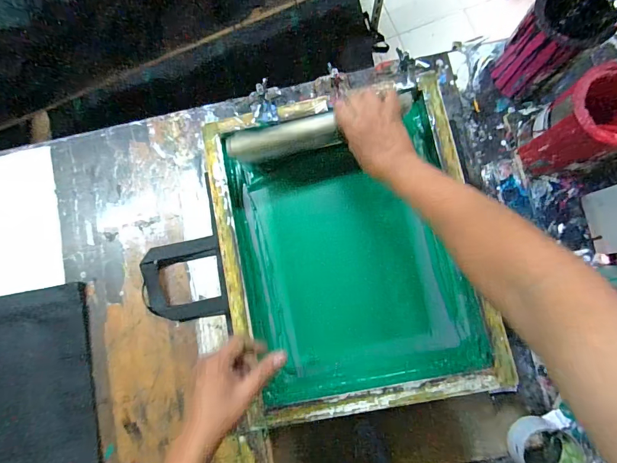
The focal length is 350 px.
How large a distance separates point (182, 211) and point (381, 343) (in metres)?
0.415

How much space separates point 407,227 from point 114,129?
57.3 cm

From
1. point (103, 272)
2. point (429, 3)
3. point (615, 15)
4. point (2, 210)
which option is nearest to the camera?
point (615, 15)

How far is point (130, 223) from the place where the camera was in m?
0.637

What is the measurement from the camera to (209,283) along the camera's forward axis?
0.607 meters

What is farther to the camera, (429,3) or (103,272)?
(429,3)

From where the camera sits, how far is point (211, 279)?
0.608 meters

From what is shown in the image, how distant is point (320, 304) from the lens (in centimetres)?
59.4

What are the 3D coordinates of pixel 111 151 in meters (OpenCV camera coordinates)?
(-0.374, -0.152, 0.667)

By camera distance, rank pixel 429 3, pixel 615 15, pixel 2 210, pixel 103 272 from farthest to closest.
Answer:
pixel 429 3
pixel 2 210
pixel 103 272
pixel 615 15

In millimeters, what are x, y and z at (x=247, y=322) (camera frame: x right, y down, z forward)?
(-96, 144, 552)

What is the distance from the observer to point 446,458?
0.550 m

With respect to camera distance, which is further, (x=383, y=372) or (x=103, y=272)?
(x=103, y=272)

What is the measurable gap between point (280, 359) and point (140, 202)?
1.341 ft

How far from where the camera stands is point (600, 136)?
0.441 meters

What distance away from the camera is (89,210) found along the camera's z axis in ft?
2.140

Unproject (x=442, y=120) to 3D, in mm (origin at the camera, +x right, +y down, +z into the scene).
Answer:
(216, -179, 567)

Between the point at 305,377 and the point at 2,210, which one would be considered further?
the point at 2,210

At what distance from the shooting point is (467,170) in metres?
0.599

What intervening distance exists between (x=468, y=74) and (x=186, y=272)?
606 millimetres

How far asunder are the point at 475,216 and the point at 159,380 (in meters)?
0.547

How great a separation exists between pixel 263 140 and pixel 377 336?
0.364 metres

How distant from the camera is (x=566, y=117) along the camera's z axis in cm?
46.3
